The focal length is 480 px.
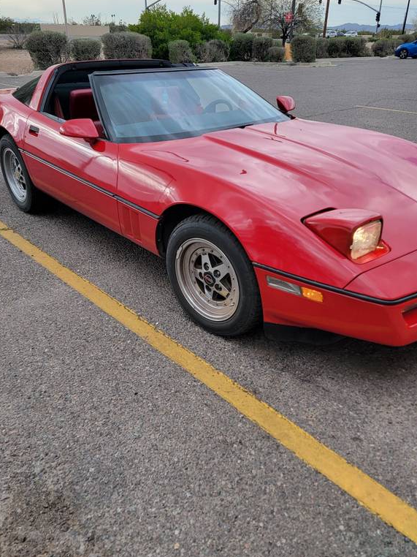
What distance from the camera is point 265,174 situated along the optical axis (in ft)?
8.10

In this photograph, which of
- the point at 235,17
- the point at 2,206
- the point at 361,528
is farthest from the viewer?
the point at 235,17

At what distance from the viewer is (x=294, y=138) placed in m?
3.03

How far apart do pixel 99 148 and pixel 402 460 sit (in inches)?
98.3

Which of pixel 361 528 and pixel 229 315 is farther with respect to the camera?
pixel 229 315

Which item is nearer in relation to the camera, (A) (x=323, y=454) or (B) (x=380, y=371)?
(A) (x=323, y=454)

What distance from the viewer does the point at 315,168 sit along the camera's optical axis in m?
2.54

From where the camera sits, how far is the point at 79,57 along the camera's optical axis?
22.7 meters

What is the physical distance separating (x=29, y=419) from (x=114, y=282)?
1350mm

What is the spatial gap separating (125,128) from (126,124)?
0.04 m

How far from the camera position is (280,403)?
223 cm

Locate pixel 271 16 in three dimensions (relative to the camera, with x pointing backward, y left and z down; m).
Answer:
(-57.32, -7.39, -30.80)

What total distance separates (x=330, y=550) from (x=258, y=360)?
1077 millimetres

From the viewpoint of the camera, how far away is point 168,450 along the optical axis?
1.98 meters

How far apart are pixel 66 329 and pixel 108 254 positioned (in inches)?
42.1

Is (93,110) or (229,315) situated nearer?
(229,315)

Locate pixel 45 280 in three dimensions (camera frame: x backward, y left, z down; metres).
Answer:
(-3.39, 1.15, 0.01)

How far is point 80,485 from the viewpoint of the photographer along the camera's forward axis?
1.83 m

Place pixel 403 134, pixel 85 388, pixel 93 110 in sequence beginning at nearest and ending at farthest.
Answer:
pixel 85 388, pixel 93 110, pixel 403 134

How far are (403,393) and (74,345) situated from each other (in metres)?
1.72

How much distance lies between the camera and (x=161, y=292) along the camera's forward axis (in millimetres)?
3219

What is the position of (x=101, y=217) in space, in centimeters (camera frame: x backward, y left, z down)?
(-331, 74, -42)

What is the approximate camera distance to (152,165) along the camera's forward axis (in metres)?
2.79
